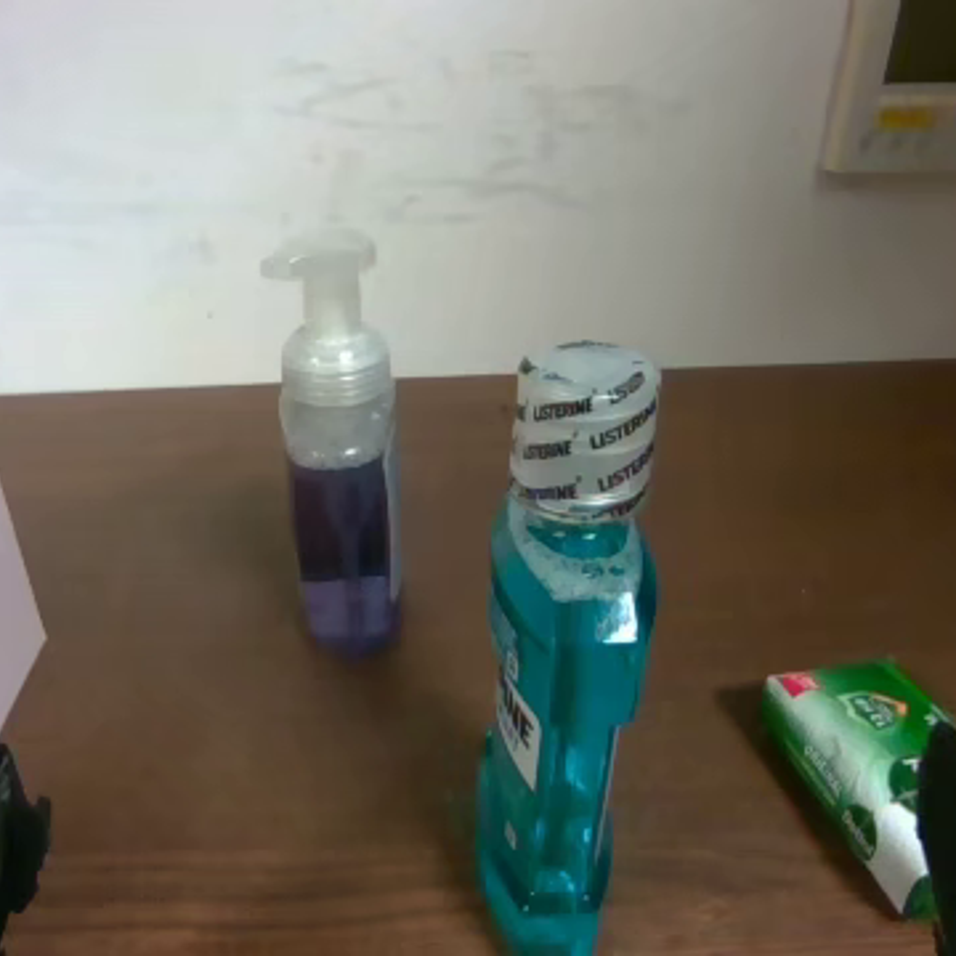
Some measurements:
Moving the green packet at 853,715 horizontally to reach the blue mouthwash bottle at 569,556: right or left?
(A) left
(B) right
(A)
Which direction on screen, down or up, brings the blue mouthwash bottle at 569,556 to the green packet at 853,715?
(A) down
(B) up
(A)
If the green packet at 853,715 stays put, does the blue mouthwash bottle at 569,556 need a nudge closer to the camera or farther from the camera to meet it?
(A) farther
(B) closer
(A)
